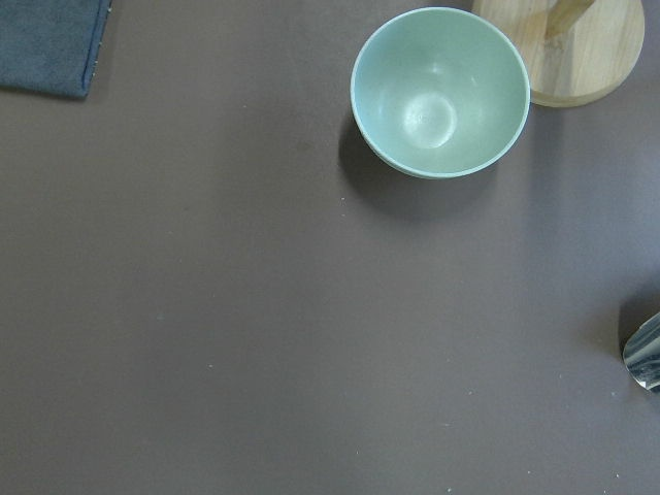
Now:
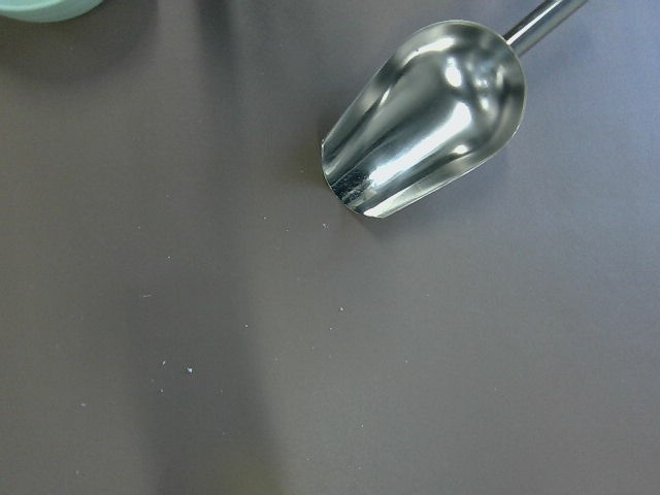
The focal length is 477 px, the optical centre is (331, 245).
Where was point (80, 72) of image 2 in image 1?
[422, 216]
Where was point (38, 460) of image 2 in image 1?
out of view
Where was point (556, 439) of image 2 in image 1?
out of view
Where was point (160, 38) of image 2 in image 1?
[494, 201]
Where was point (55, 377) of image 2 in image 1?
[351, 482]
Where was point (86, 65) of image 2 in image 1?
[428, 211]
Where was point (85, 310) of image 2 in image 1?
[389, 426]
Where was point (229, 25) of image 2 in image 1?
[555, 201]
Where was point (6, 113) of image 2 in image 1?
[354, 239]
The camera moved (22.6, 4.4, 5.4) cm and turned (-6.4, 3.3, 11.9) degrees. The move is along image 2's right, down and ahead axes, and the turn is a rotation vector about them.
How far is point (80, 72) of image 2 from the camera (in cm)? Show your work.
Same point in image 1: (422, 216)
Lens distortion: small
With the camera's turn undone = (422, 216) rotated by (6.4, -3.3, -11.9) degrees = (382, 147)
Parallax in x = 382 - 80 = 302 px
Pixels from centre = 382 - 331 = 51 px
Depth = (focal length · move right - pixels from centre · move ahead) / parallax = (477 · 22.6 - 51 · 5.4) / 302 = (10780.2 - 275.4) / 302 = 10504.8 / 302 = 34.8 cm
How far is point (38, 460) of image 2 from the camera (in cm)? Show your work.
Same point in image 1: out of view, so can't triangulate
Depth by eye ≈ 34.0 cm
